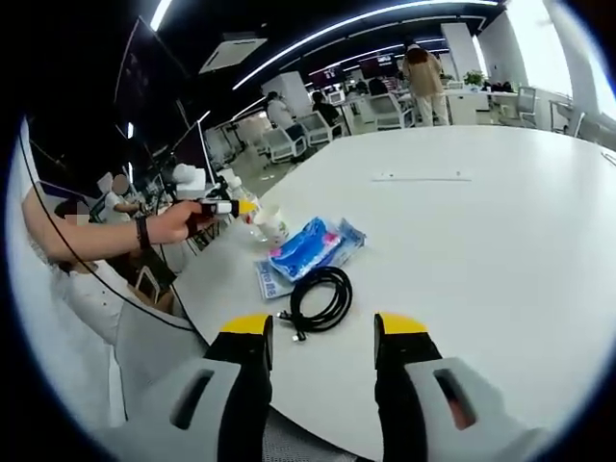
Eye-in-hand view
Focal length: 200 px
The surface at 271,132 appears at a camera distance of 120.2 inches.
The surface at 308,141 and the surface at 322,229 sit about 117.0 inches from each other.
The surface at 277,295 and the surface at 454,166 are 22.1 inches apart.
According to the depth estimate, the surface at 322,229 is 15.5 inches from the camera.
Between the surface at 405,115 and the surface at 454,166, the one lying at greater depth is the surface at 405,115.
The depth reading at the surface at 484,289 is 7.7 inches.
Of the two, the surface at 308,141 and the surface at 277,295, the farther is the surface at 308,141.
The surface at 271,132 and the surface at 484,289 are 134.6 inches apart.
